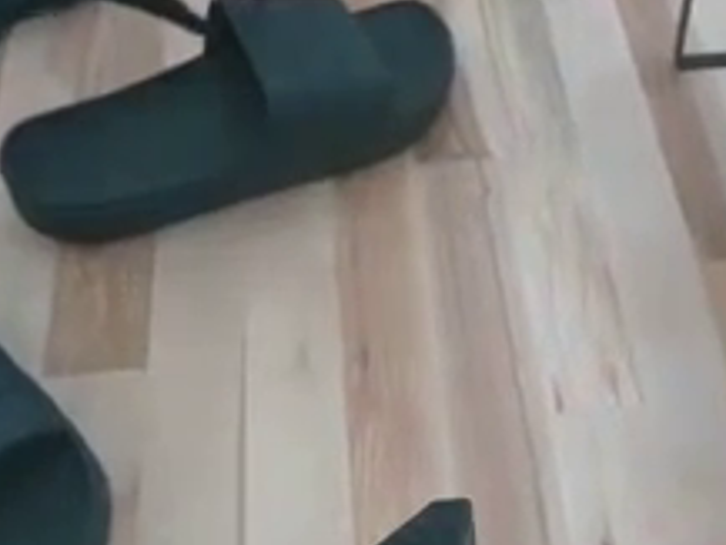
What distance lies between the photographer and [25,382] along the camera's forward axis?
0.459 metres

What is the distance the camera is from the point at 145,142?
56.2 cm

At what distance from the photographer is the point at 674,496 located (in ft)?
1.443

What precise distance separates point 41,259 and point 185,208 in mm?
72

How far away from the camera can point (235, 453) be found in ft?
1.559

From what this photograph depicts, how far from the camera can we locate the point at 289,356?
50.6 cm

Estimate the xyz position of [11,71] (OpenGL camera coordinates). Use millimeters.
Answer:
(-190, 110, -651)

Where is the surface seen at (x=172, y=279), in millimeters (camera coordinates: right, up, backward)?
(-88, -4, -542)

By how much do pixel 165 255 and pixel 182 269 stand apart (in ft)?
0.043

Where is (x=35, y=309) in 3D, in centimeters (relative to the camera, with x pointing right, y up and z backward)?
(-14.9, -1.8, -53.6)

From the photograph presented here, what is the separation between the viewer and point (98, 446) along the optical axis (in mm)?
484

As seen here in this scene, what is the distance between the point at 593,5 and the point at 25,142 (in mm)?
331

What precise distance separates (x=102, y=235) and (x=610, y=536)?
11.22 inches

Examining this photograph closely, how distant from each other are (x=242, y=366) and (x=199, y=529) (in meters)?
0.082

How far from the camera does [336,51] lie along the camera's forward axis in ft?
1.849

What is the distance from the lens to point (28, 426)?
44.0 centimetres

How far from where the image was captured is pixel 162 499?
46.4 centimetres
